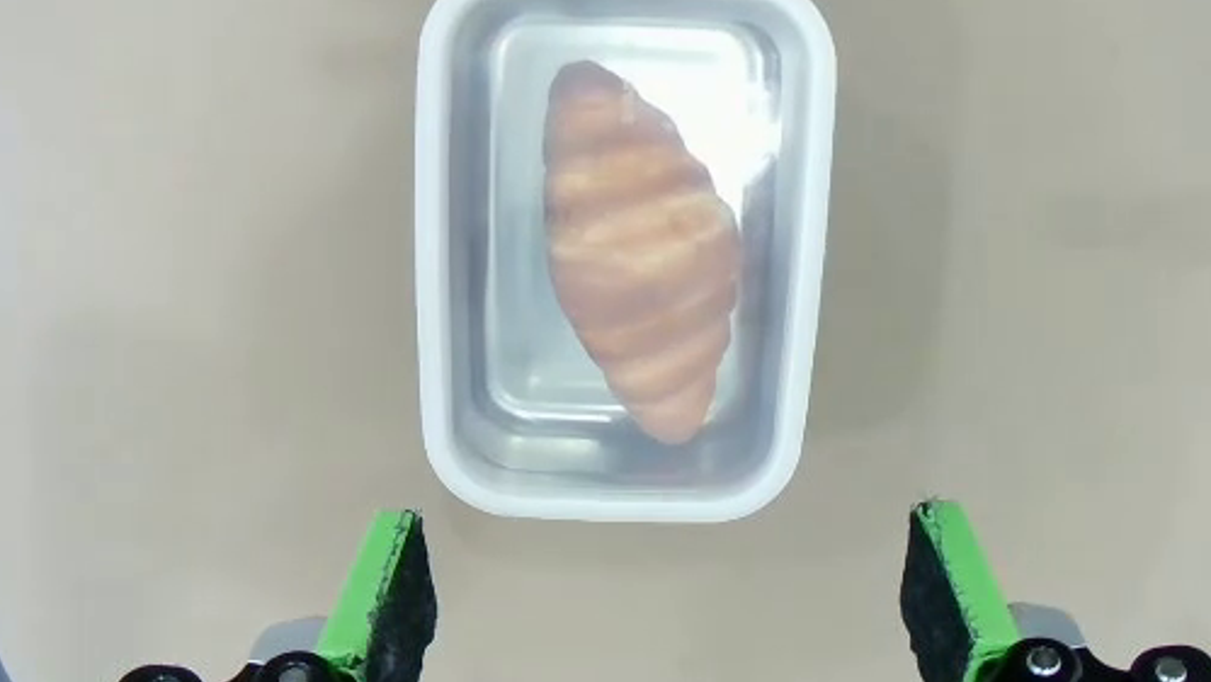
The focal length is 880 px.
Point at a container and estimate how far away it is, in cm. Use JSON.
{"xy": [624, 112], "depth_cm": 30.4}
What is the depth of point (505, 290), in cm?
34.7
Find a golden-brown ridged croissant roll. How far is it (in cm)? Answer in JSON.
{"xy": [641, 231], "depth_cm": 29.5}
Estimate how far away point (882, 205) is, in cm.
33.9
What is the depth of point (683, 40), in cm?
32.0
